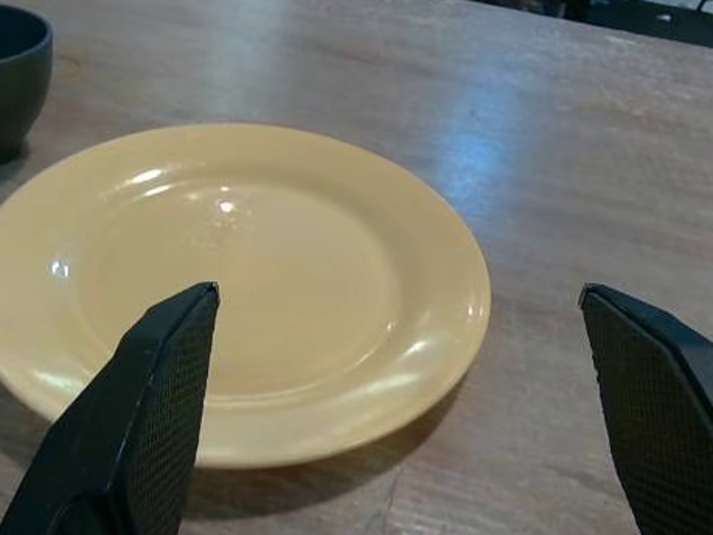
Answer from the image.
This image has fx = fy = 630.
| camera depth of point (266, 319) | 0.239 metres |
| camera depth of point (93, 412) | 0.072 metres |
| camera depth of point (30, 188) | 0.271 metres |
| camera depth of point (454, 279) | 0.258 metres |
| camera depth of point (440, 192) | 0.333 metres |
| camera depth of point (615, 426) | 0.097 metres |
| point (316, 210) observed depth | 0.298 metres |
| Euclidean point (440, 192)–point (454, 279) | 0.087 metres |
